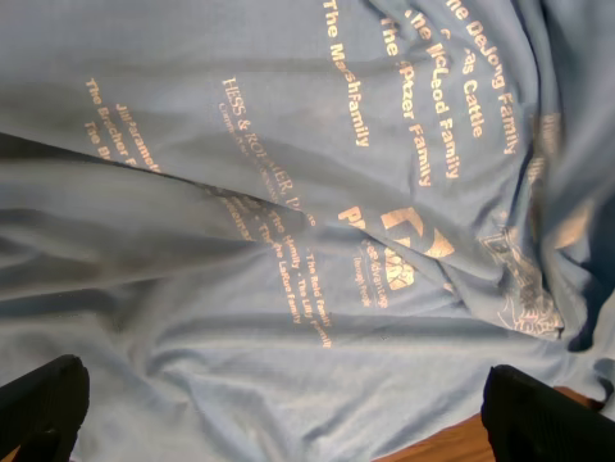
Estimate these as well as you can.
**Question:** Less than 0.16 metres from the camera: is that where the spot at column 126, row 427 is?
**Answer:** no

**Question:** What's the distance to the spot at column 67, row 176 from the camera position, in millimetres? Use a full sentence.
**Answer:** The spot at column 67, row 176 sits 200 millimetres from the camera.

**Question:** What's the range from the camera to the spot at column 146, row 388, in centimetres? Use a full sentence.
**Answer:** From the viewpoint of this photo, the spot at column 146, row 388 is 24.7 centimetres away.

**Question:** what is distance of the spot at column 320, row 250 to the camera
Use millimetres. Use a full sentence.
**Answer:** From the lens, the spot at column 320, row 250 is about 250 millimetres away.

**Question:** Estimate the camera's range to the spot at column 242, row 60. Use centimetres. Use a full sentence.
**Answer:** From the lens, the spot at column 242, row 60 is about 20.7 centimetres away.

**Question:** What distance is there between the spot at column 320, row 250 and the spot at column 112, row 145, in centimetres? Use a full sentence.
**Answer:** The vector from the spot at column 320, row 250 to the spot at column 112, row 145 has a length of 12.8 centimetres.

